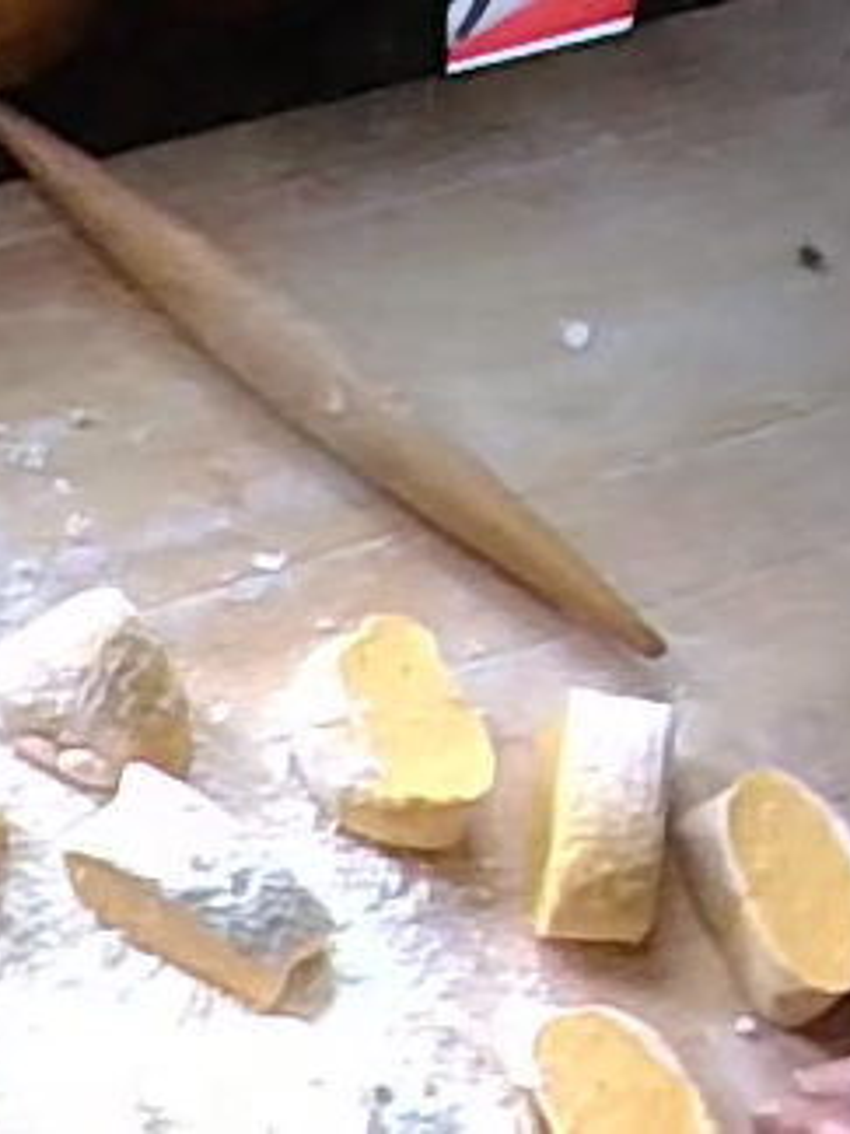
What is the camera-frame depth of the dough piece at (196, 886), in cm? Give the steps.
Opposite edges: (86, 818), (298, 977)
True size across the view ≈ 6.4 cm
Size in pixels = √((298 − 86)² + (977 − 818)²) = 265 px
Focal length ≈ 1980 px
Depth = focal length × true size ÷ size in pixels = 1980 × 6.4 ÷ 265 = 47.8 cm
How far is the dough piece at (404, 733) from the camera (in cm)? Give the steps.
Opposite edges: (392, 613), (392, 848)
True size across the view ≈ 6.0 cm
Size in pixels = 848 − 613 = 235 px
Depth = focal length × true size ÷ size in pixels = 1980 × 6.0 ÷ 235 = 50.6 cm
